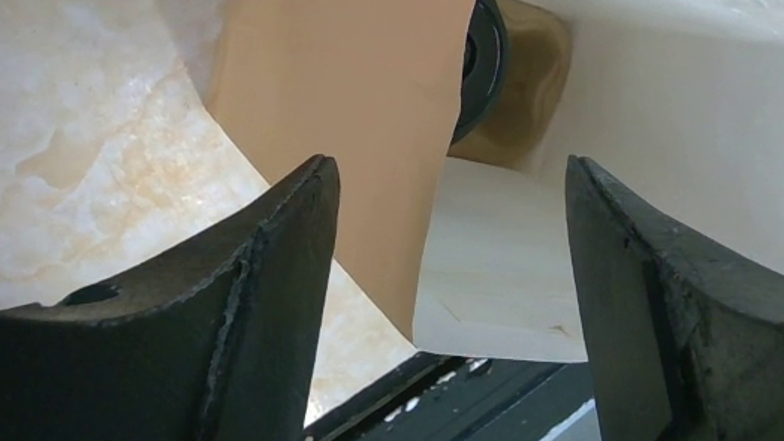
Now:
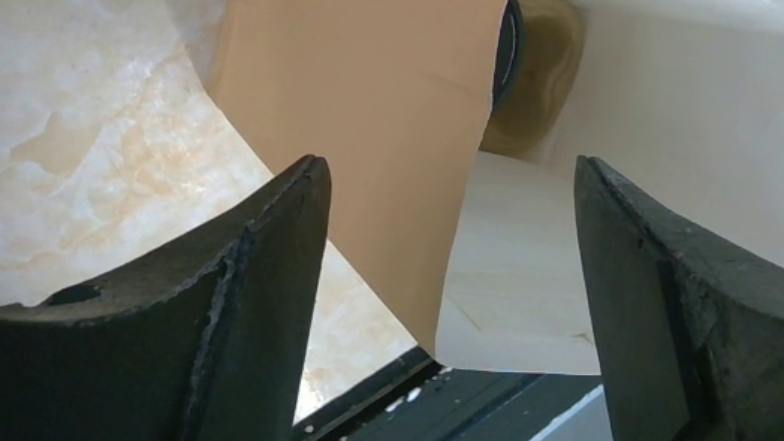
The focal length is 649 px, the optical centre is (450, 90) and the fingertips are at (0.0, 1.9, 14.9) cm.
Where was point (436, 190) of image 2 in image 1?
[414, 188]
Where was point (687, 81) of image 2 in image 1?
[669, 89]
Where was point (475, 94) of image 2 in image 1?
[447, 98]
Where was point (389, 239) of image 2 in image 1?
[373, 239]
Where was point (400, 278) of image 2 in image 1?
[383, 272]
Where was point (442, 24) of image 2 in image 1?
[419, 35]
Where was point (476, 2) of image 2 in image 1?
[448, 13]
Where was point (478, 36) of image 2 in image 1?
[448, 44]
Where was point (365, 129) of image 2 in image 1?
[351, 135]
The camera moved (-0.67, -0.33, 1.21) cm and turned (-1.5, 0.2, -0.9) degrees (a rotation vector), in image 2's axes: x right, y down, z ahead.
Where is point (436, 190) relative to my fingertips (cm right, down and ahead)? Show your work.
Match in image 1: (414, 188)
Lens distortion: small
Without the rotation = (414, 188) rotated by (1.5, -0.2, 0.9) degrees = (410, 170)
Shift in x = 410 - 436 = -26 px
Pixels from centre = 410 - 450 = -40 px
Depth = (focal length * move right - pixels from centre * move ahead) / shift = (649 * (-0.67) - (-40) * 1.21) / (-26) = (-434.83 - (-48.4)) / (-26) = -386.43 / (-26) = 14.9 cm
Right of the camera = (x - centre x) * depth / focal length = (436 - 450) * 14.9 / 649 = -0.3 cm
Down from the camera = (y - centre y) * depth / focal length = (190 - 90) * 14.9 / 649 = 2.3 cm
Offset = (right, down, depth) - fingertips = (-0.3, 2.3, 14.9) - (0.0, 1.9, 14.9) = (-0.3, 0.4, 0.0) cm
Between the fingers? yes
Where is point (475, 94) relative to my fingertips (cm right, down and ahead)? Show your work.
Match in image 1: (447, 98)
Lens distortion: small
Without the rotation = (447, 98) rotated by (1.5, -0.2, 0.9) degrees = (445, 81)
Shift in x = 445 - 475 = -30 px
Pixels from centre = 445 - 450 = -5 px
Depth = (focal length * move right - pixels from centre * move ahead) / shift = (649 * (-0.67) - (-5) * 1.21) / (-30) = (-434.83 - (-6.05)) / (-30) = -428.78 / (-30) = 14.3 cm
Right of the camera = (x - centre x) * depth / focal length = (475 - 450) * 14.3 / 649 = 0.6 cm
Down from the camera = (y - centre y) * depth / focal length = (94 - 90) * 14.3 / 649 = 0.1 cm
Offset = (right, down, depth) - fingertips = (0.6, 0.1, 14.3) - (0.0, 1.9, 14.9) = (0.6, -1.8, -0.6) cm
Between the fingers? maybe
